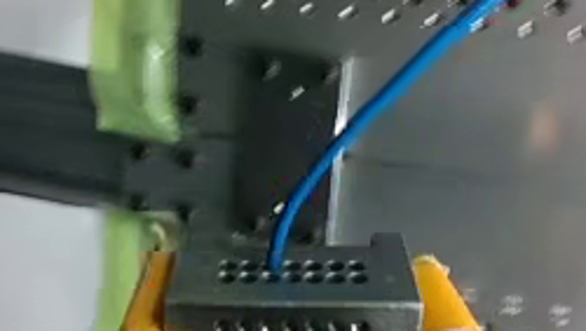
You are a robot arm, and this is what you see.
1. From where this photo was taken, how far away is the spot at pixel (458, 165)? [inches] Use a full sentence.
The camera is separated from the spot at pixel (458, 165) by 12.8 inches.
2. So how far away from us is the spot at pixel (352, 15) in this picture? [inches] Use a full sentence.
From where the picture was taken, the spot at pixel (352, 15) is about 13.2 inches away.
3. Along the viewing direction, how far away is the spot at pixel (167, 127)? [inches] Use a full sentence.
Seen from the camera, the spot at pixel (167, 127) lies at a depth of 14.8 inches.
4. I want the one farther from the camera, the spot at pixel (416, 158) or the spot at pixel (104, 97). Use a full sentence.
Checking the spot at pixel (416, 158) against the spot at pixel (104, 97), the farther from the camera turns out to be the spot at pixel (104, 97).
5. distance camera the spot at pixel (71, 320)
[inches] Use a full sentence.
The range from the camera to the spot at pixel (71, 320) is 16.7 inches.
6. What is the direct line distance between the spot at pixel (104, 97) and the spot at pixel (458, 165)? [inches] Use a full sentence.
distance from the spot at pixel (104, 97) to the spot at pixel (458, 165) is roughly 7.5 inches
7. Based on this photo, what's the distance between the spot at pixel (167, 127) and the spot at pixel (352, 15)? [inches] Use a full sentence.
distance from the spot at pixel (167, 127) to the spot at pixel (352, 15) is roughly 4.5 inches
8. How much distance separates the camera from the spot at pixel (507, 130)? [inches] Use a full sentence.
The spot at pixel (507, 130) lies at roughly 12.4 inches from the camera.
